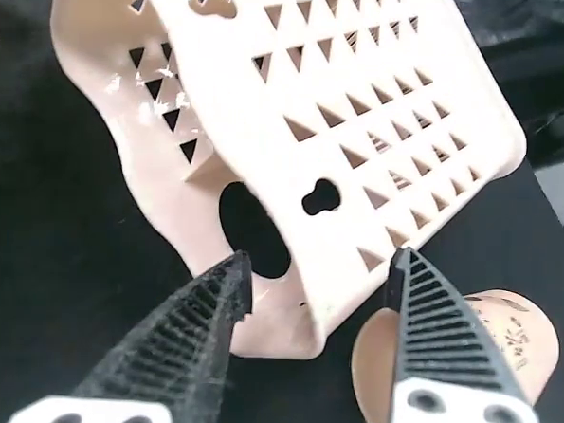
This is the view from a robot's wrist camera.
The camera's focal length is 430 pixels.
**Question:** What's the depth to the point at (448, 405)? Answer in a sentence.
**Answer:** From the lens, the point at (448, 405) is about 0.075 metres away.

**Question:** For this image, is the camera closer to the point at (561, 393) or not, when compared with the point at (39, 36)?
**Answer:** no

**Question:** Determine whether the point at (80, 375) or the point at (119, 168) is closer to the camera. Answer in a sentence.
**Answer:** Of the point at (80, 375) and the point at (119, 168), the shallower in depth is the point at (80, 375).

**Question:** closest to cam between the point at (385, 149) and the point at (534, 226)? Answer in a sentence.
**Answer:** Looking at the point at (385, 149) and the point at (534, 226), what sits nearer the lens is the point at (385, 149).

